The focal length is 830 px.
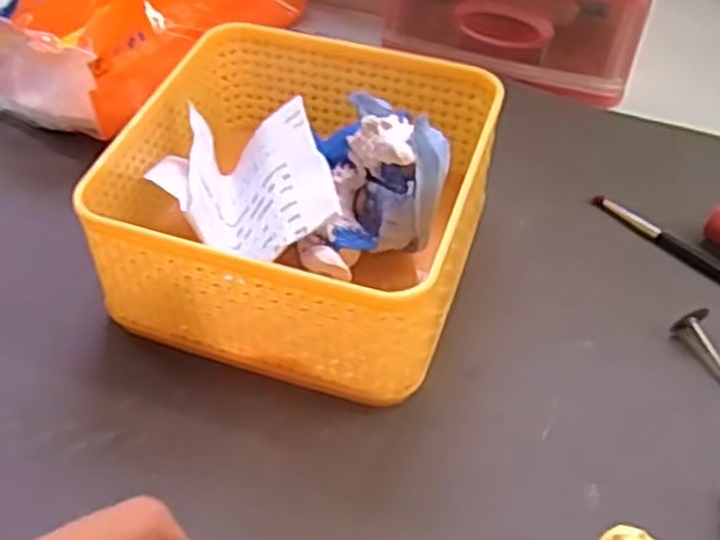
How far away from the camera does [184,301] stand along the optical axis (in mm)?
294

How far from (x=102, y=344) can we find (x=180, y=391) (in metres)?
0.040

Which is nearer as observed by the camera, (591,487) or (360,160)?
(591,487)

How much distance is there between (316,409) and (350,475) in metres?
0.029

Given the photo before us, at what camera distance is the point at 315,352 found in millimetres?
291

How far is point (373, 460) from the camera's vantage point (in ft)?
0.957

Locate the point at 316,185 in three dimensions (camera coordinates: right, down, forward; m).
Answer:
(-0.017, -0.032, 0.312)

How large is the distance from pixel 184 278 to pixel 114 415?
62 millimetres

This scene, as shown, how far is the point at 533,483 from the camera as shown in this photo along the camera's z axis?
28.7 centimetres

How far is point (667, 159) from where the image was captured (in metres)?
0.396

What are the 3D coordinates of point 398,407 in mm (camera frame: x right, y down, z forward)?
(13, 49, 304)

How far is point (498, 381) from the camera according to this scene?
1.024ft

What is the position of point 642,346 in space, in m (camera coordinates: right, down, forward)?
(0.107, 0.029, 0.325)

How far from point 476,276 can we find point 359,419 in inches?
3.23

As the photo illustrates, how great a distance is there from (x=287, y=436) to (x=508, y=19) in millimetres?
243

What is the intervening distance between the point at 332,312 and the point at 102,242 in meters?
0.085

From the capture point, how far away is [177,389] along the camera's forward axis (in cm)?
31.0

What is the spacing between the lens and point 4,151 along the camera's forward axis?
0.399 meters

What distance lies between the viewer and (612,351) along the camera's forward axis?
0.323 m

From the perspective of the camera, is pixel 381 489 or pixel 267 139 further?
pixel 267 139

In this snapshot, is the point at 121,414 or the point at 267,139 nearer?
the point at 121,414
